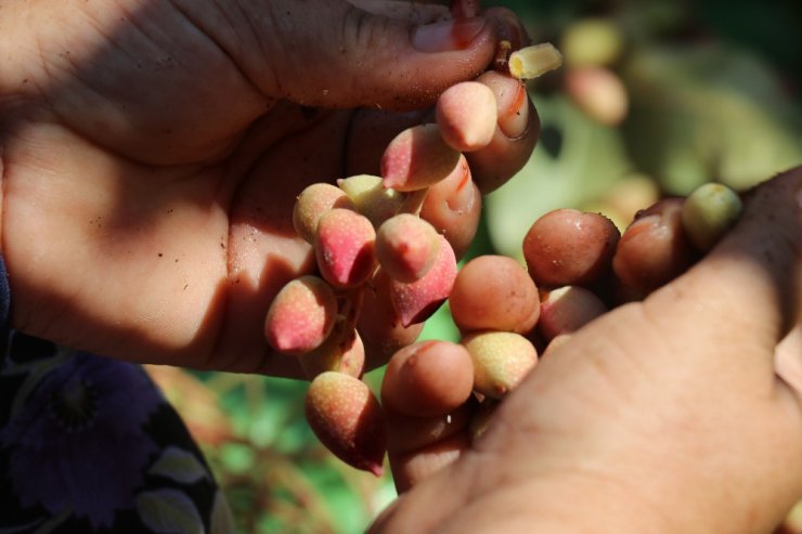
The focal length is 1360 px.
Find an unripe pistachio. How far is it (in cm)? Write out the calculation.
Position in the image: (347, 420)
Edge pixels: (319, 375), (380, 474)
Apparent span = √((380 − 319)² + (474 − 375)²) = 116 px
True span ≈ 2.2 cm
Distance = focal length × true span / apparent span = 1360 × 2.2 / 116 = 25.8 cm
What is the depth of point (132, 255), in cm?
29.8
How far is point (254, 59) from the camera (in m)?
0.29
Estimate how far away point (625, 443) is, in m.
0.23
